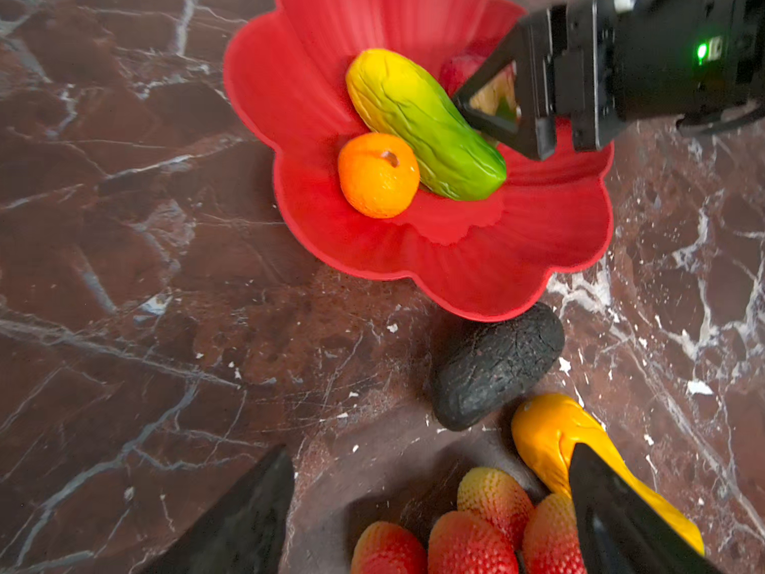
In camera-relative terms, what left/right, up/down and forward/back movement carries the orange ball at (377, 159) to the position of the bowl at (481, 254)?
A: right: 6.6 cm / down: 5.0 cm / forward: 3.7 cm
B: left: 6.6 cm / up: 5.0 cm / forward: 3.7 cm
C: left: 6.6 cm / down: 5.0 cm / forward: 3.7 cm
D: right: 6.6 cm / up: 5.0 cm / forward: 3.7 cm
A
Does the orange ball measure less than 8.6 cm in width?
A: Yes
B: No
A
